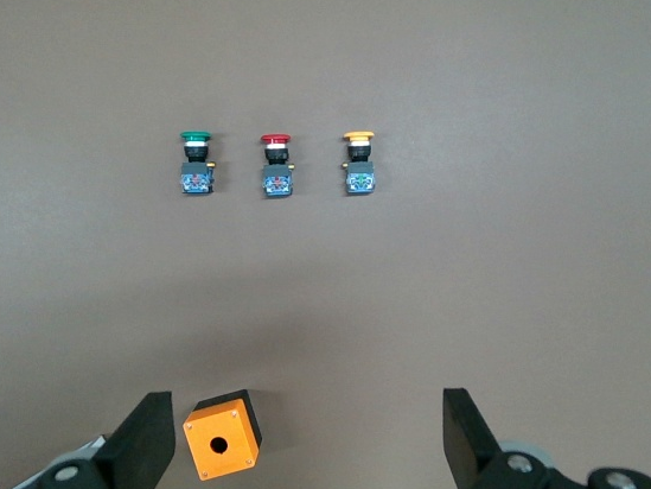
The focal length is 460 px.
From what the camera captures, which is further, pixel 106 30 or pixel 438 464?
pixel 438 464

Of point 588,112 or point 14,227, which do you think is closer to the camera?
point 588,112

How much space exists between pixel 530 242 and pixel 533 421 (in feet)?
0.822

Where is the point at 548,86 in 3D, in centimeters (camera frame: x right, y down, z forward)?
(29.3, -20.8, 58.5)

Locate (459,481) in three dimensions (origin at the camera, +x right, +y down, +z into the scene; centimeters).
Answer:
(3.8, 6.7, 13.1)

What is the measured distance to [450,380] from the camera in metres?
0.631

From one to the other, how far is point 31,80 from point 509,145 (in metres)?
0.641

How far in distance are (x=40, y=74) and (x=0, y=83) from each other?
0.056 metres

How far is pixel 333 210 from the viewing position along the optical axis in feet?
2.013

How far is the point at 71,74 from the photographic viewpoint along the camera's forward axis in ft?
1.992

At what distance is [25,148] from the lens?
62.0 cm

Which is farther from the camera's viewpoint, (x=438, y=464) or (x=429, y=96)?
(x=438, y=464)

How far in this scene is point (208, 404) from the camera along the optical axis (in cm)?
63.7

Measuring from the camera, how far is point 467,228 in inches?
23.98

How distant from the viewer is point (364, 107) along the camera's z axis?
1.960ft

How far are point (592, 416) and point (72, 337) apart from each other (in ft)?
2.391

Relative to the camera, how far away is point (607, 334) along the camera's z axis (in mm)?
616

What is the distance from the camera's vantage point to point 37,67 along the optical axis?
608 mm

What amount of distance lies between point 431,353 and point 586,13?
0.492 m

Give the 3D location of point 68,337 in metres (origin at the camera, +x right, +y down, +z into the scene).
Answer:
(-0.356, 0.129, 0.645)

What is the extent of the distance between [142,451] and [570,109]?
2.088ft
